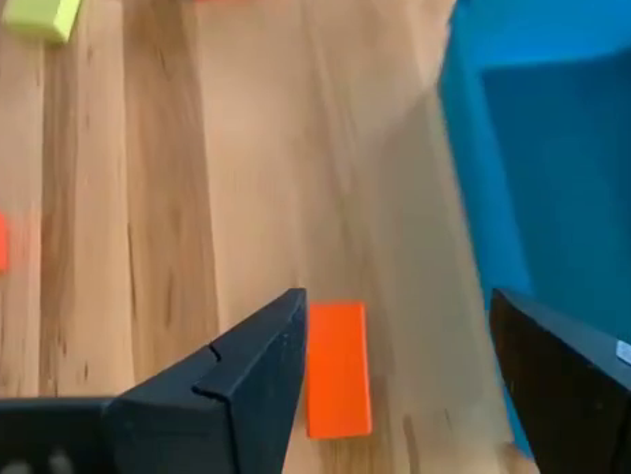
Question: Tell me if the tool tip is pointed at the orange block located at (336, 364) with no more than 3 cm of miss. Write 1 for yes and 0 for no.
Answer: 0

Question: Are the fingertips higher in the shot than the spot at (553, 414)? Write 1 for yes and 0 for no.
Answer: 1.

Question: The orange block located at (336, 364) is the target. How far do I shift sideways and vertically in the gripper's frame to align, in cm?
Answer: Left: 2.2 cm, down: 7.2 cm.

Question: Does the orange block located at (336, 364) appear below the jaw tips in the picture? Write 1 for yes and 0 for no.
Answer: 1.

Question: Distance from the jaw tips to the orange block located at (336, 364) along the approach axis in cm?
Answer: 7.2 cm.

